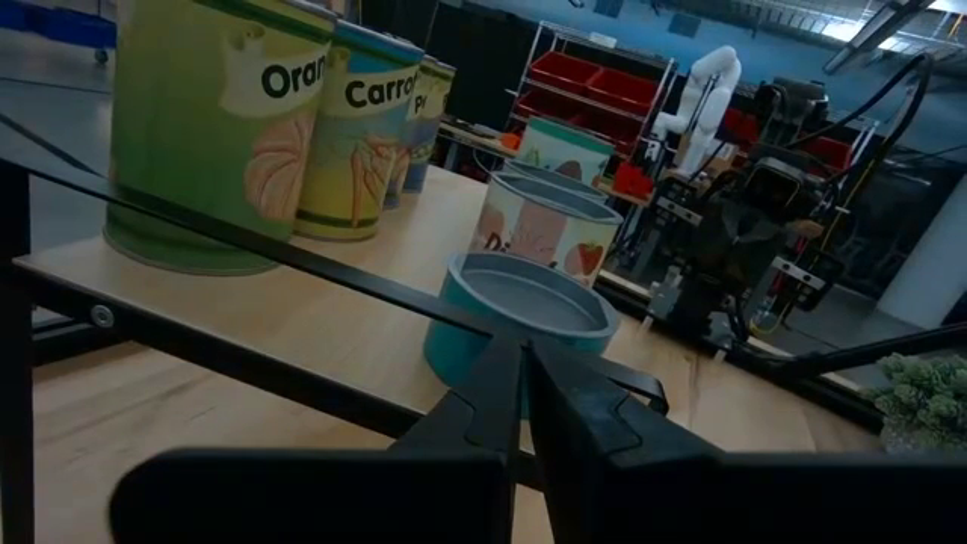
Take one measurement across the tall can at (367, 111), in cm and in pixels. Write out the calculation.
Physical size ≈ 9.8 cm
Opposite edges: (342, 239), (383, 35)
Apparent size = √((383 − 342)² + (239 − 35)²) = 208 px
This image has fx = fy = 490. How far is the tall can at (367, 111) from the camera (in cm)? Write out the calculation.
Distance from the camera = focal length × physical size / apparent size = 490 × 9.8 / 208 = 23.1 cm
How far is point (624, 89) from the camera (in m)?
3.771
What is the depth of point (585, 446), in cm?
7.0
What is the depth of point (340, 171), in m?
0.231
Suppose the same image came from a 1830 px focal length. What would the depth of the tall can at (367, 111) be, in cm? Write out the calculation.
Distance from the camera = focal length × physical size / apparent size = 1830 × 9.8 / 208 = 86.2 cm
